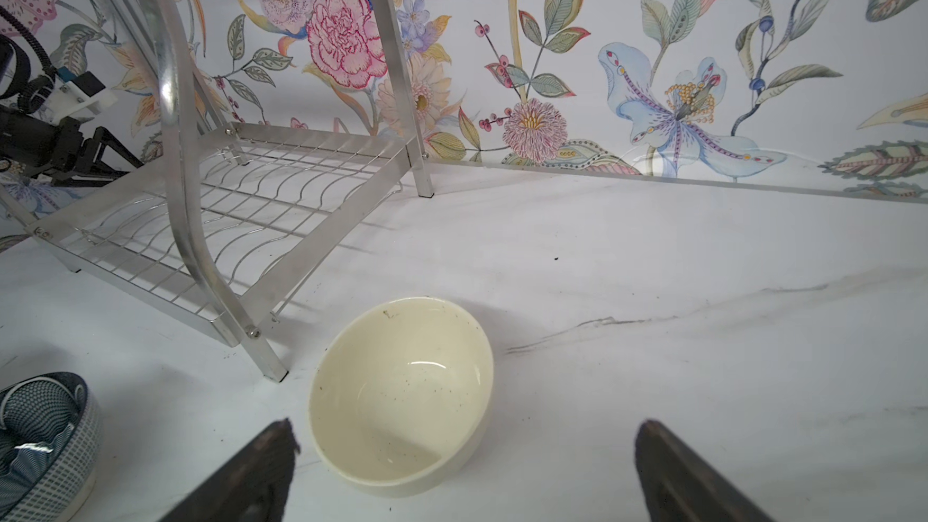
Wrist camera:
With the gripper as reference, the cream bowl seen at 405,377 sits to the left.
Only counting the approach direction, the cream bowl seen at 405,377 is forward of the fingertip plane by 13.9 centimeters.
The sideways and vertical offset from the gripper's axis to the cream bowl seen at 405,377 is 4.0 centimeters left and 12.6 centimeters down.
